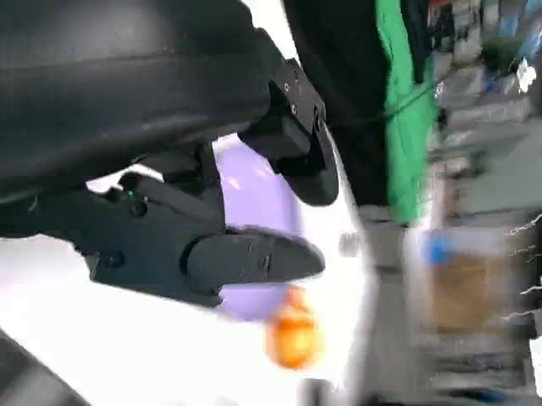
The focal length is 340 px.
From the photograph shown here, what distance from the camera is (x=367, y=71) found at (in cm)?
69.3

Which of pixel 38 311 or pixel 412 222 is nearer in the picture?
pixel 38 311

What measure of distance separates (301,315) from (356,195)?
1.904 feet

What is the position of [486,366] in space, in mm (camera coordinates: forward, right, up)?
(3535, 2263, -1752)

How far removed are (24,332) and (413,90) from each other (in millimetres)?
967

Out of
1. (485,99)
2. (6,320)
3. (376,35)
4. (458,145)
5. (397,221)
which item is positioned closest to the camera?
(6,320)

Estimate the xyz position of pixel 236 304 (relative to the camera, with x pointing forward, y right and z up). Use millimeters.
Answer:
(359, -42, -109)

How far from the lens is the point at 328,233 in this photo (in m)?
0.632

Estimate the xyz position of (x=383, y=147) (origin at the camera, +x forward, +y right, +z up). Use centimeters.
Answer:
(83.9, 27.1, 14.4)

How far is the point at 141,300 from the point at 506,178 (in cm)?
129.4

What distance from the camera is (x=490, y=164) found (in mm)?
1255

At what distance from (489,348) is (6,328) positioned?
4.418m

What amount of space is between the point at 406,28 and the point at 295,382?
80.0 centimetres

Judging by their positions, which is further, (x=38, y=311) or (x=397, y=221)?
(x=397, y=221)

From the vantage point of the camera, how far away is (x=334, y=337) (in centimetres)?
65.3

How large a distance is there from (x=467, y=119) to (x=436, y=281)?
4170mm

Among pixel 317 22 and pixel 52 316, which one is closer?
pixel 52 316

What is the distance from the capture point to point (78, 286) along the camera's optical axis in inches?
8.70

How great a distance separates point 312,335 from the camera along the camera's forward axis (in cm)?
43.1

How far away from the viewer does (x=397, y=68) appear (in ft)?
2.334

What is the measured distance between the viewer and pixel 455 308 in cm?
124.1

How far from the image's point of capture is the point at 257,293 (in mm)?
393

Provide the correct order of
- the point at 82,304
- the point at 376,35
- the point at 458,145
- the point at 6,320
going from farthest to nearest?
the point at 458,145 > the point at 376,35 > the point at 82,304 > the point at 6,320
